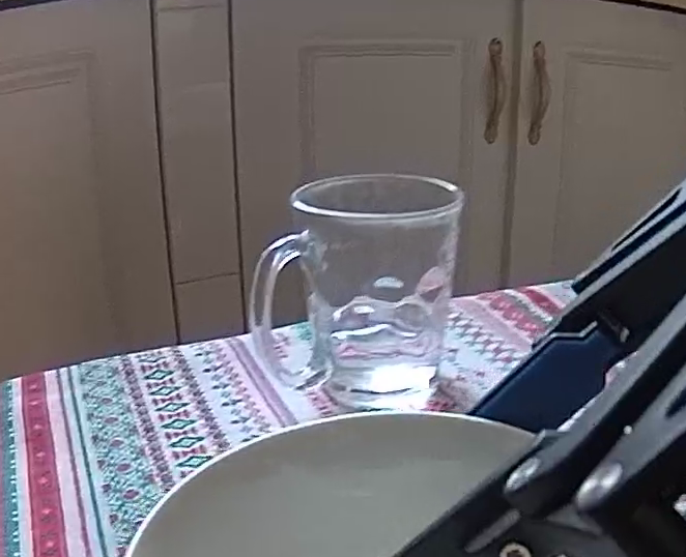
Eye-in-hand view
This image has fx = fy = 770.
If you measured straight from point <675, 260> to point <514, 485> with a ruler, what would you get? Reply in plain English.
roughly 8.7 cm
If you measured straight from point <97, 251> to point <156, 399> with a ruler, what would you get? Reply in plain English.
roughly 54.1 cm
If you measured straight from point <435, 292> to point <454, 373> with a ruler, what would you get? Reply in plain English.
roughly 6.2 cm
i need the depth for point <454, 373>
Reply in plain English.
The depth is 40.2 cm.
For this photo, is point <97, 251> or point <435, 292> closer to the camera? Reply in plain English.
Should be point <435, 292>.
